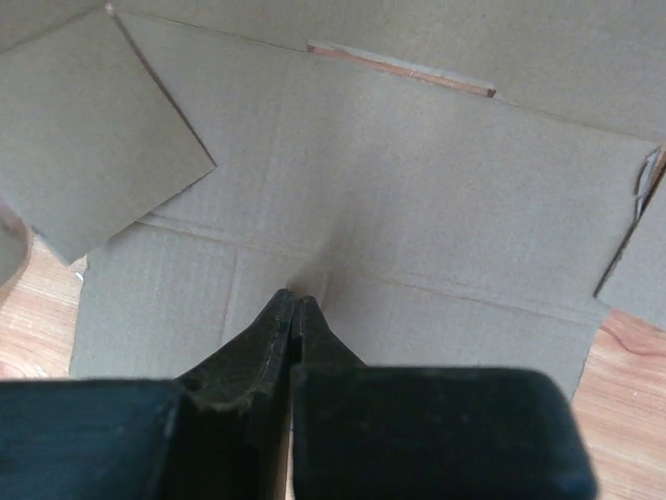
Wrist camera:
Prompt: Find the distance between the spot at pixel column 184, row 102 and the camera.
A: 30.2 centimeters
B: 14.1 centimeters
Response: B

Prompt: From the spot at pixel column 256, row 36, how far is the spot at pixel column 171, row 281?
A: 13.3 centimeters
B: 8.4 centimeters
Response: B

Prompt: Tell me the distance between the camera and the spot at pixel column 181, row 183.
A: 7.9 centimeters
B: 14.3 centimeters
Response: B

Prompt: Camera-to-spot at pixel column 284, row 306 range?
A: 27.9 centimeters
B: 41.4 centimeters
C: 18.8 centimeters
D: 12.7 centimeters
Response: D

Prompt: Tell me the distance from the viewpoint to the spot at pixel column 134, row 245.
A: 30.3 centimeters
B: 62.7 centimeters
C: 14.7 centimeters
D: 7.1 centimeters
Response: C

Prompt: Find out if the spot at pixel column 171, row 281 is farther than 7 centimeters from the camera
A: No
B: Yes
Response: B

